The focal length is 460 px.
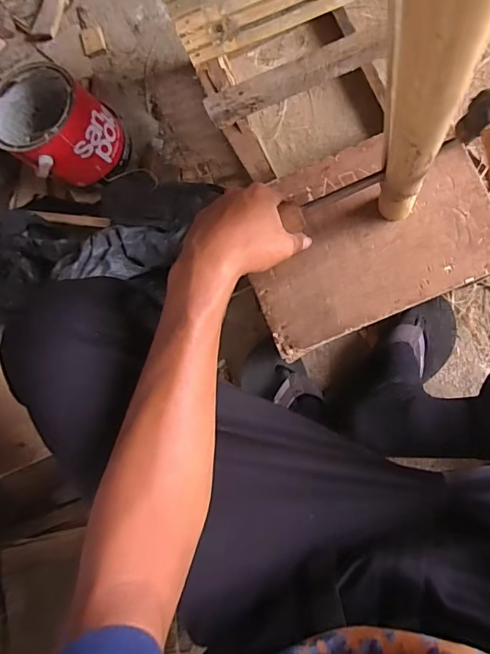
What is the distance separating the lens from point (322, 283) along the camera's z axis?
1.895 feet

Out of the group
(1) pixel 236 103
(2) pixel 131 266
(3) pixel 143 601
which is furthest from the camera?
(2) pixel 131 266

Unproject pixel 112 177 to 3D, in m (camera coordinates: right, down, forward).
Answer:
(-0.220, -0.277, 0.839)

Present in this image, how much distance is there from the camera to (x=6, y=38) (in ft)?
3.152

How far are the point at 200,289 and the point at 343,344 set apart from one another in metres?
0.457

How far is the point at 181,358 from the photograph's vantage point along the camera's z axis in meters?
0.366

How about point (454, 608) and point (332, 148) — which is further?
point (332, 148)

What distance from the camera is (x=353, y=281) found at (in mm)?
565

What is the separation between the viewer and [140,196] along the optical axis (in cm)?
80.1

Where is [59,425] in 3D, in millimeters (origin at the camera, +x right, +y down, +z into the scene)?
(-143, 73, 427)

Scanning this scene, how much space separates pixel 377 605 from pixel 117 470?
0.227m

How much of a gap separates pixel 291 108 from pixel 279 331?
1.472ft

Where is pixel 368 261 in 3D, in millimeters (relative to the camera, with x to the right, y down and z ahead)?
(161, -89, 558)

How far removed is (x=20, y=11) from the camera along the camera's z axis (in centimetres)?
95.8

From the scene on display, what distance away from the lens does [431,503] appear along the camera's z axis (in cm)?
42.8

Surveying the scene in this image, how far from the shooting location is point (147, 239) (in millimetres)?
751

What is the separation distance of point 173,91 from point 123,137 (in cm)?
14.0

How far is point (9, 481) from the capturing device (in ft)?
2.857

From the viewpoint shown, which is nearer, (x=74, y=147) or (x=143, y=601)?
(x=143, y=601)

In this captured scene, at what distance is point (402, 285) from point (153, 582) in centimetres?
39.2

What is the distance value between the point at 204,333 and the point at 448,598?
10.76 inches

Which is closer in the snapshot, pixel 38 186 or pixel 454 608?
pixel 454 608

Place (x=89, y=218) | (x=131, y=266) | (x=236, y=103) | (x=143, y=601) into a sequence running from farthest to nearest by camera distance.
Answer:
(x=89, y=218)
(x=131, y=266)
(x=236, y=103)
(x=143, y=601)
